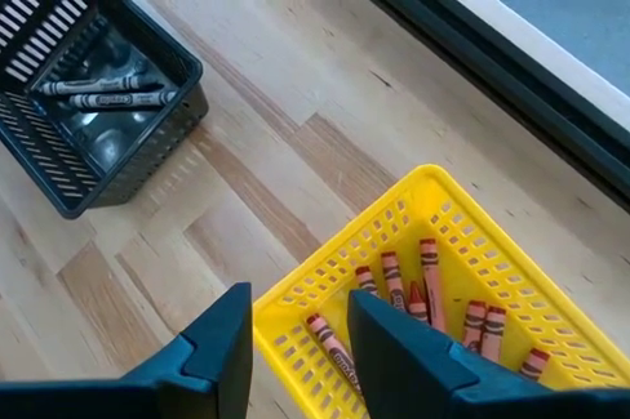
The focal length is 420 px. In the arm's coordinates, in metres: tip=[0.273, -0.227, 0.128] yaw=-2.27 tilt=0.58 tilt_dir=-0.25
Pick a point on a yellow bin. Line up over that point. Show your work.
Yellow bin: at (470, 290)
Spot straight below the gripper: (356, 301)
Error right in the picture: about 0.060 m
Error up in the picture: about 0.006 m
Picture right, in the arm's axes = (cos(yaw), sin(yaw)) = (cos(-2.27), sin(-2.27)) = (-0.644, -0.765)
Picture up, in the arm's axes = (-sin(yaw), cos(yaw)) = (0.765, -0.644)
Move = error right * picture right + error up * picture up = 0.060 * (-0.644, -0.765) + 0.006 * (0.765, -0.644) = (-0.034, -0.050) m
Goal = tip + move = (0.273, -0.227) + (-0.034, -0.050) = (0.239, -0.277) m
Length of the move = sqrt((-0.034)^2 + (-0.050)^2) = 0.060 m
Already lined up (within 0.02 m)? 0.060 >= 0.02, so no
